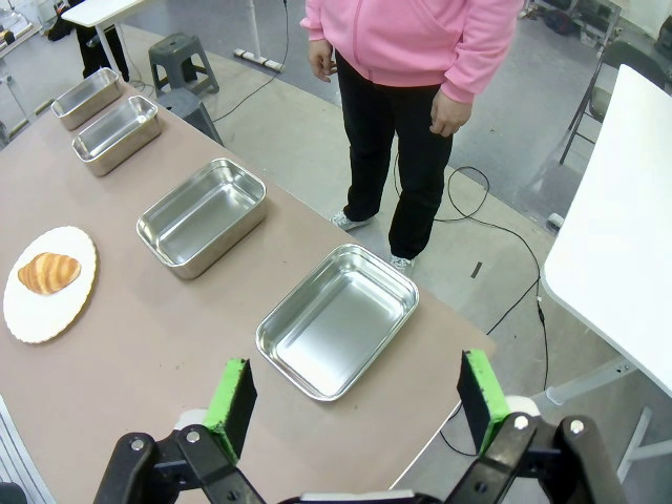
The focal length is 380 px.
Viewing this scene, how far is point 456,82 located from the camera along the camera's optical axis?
704 mm

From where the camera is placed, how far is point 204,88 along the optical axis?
224.4 centimetres

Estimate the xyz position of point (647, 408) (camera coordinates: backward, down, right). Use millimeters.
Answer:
(-1116, 631, 1315)

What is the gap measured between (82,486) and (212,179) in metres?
0.510

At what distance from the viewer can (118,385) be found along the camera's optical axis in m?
0.439

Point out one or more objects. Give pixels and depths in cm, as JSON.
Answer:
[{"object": "golden-brown bread", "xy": [48, 271], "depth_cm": 48.7}, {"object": "round white plate", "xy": [32, 316], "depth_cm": 47.9}]

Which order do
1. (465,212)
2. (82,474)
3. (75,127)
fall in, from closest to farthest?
(82,474)
(75,127)
(465,212)

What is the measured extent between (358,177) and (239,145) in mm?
901

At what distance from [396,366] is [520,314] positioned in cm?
118.9

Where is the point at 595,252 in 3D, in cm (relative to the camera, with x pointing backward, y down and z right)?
(-54.7, -1.3, 44.8)

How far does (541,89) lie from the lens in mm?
2241

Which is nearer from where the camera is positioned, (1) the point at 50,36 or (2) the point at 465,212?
(2) the point at 465,212

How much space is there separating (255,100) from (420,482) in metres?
2.209

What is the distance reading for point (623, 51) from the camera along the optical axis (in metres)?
1.398

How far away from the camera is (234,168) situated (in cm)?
56.9

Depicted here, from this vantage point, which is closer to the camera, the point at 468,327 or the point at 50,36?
the point at 468,327

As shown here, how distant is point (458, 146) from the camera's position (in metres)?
1.922

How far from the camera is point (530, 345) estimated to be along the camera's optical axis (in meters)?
1.356
